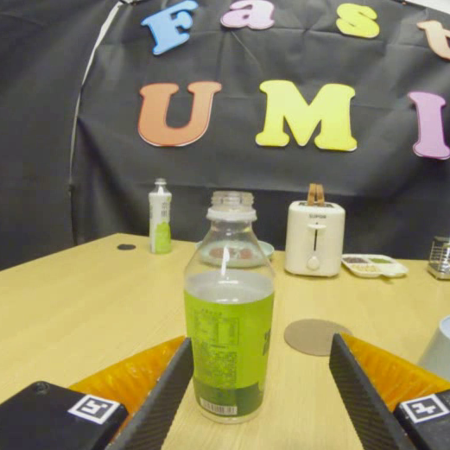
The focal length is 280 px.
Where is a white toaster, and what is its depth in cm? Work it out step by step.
Pixel: (314, 237)
Edge pixels: (287, 236), (343, 240)
Size in the image = sqrt((343 - 287)^2 + (240 - 236)^2) = 56 px
Physical size: about 11.9 cm
Depth = focal length * physical size / size in the image = 280 * 11.9 / 56 = 59.5 cm
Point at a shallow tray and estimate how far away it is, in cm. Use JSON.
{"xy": [375, 265], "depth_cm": 62.7}
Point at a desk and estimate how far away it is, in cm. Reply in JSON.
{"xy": [49, 320], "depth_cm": 26.4}
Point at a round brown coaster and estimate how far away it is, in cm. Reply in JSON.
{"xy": [314, 336], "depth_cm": 33.6}
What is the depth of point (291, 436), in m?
0.160
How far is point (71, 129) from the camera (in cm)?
78.1
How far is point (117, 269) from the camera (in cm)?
50.0
